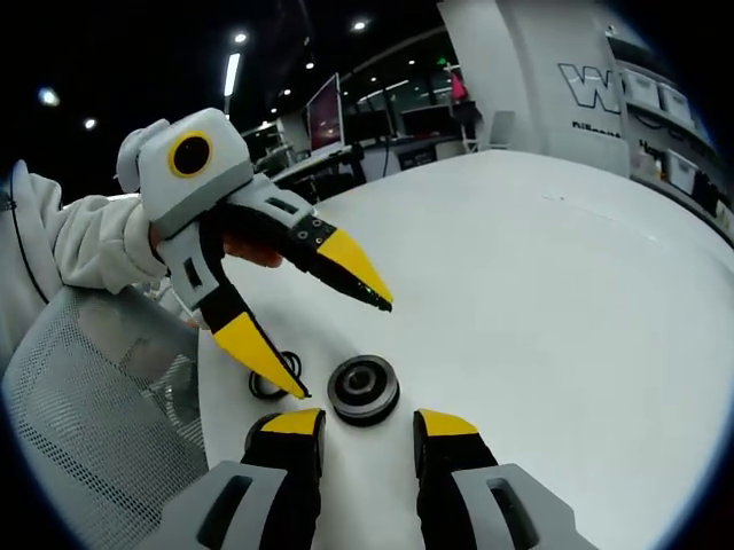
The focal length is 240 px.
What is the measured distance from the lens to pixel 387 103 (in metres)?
2.94

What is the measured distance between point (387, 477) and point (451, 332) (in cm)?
10.9

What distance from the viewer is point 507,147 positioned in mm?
1642

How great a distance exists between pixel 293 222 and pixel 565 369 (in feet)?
0.64

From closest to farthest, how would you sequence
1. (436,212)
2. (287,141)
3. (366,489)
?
(366,489)
(436,212)
(287,141)

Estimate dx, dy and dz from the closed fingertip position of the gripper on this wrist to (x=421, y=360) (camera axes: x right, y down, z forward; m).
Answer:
(0.031, -0.014, 0.032)

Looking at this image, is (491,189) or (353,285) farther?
(491,189)

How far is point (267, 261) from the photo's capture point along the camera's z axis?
17.0cm

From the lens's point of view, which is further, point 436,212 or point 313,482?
point 436,212

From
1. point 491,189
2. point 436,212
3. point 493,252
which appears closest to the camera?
point 493,252

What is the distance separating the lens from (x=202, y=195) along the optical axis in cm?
11.0

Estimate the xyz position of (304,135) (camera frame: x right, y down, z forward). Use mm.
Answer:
(-1180, -2779, 3611)

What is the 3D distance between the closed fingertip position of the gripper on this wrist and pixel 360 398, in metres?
0.009

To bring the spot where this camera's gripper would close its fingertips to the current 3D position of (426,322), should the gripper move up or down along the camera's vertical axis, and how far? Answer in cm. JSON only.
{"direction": "up", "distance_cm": 3.7}

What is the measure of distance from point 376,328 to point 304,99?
15.625 feet

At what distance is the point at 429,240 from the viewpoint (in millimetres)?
289

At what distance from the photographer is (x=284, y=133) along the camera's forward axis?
3.48 m

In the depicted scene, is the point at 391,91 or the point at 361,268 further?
the point at 391,91

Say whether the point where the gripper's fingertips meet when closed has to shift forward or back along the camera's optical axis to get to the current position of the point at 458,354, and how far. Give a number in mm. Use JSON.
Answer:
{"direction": "forward", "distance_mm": 28}

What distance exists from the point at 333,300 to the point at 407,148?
2098mm

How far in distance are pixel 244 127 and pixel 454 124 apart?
11.688 ft

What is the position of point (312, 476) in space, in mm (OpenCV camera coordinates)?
(-19, 62, 62)

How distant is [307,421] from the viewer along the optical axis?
0.09m

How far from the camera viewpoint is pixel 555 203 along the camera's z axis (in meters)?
0.31

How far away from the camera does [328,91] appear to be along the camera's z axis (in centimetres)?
53.6

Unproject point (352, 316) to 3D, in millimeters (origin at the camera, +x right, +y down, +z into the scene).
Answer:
(-15, 23, 211)

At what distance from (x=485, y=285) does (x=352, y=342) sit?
125mm
